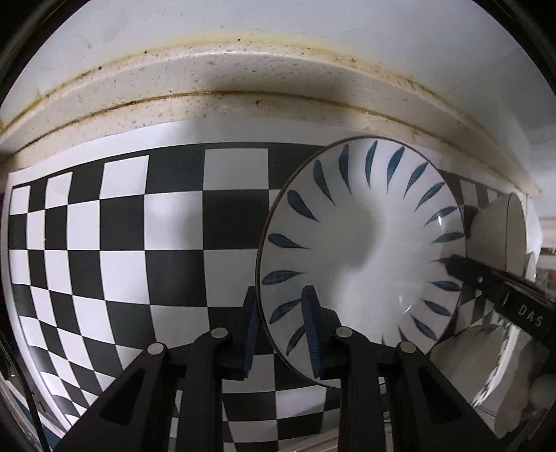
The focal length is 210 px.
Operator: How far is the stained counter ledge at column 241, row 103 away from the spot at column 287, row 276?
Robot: I get 12.5 cm.
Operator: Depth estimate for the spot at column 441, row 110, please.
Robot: Its depth is about 12.2 cm.
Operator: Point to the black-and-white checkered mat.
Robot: column 121, row 226
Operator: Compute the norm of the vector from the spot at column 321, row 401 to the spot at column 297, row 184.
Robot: My estimate is 17.4 cm.
